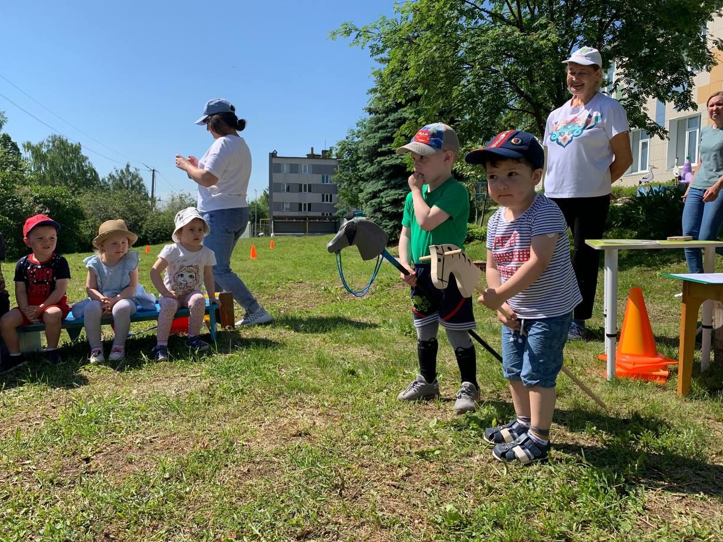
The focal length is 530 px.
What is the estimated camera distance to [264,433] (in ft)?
9.60

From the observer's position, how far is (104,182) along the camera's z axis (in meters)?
67.4

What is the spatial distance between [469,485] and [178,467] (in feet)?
4.47

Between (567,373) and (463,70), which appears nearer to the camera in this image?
(567,373)

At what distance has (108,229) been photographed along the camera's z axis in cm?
467

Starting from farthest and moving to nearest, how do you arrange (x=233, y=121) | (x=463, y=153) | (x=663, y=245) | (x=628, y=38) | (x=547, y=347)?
(x=463, y=153)
(x=628, y=38)
(x=233, y=121)
(x=663, y=245)
(x=547, y=347)

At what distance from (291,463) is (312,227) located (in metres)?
75.7

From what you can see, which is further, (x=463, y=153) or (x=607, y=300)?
(x=463, y=153)

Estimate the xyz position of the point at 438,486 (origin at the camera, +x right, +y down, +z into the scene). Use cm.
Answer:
(34, 95, 234)

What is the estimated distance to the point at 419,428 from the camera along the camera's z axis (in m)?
2.91

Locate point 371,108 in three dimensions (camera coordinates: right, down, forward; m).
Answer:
(0.51, -8.30, 26.89)

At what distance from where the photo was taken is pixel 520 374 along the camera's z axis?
2540 millimetres

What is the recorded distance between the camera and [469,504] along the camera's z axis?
2.19 metres

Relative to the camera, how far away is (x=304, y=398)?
3412mm

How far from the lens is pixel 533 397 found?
2.48 metres

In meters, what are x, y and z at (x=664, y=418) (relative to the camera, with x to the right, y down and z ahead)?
(1.67, 0.81, 2.90)

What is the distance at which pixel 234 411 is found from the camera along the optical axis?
3.23m

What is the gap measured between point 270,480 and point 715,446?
7.10 feet

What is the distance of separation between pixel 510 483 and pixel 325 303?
17.2ft

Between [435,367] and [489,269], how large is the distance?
1193 millimetres

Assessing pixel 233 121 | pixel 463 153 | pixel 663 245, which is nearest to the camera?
pixel 663 245

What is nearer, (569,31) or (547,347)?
(547,347)

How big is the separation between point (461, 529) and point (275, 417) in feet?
4.66
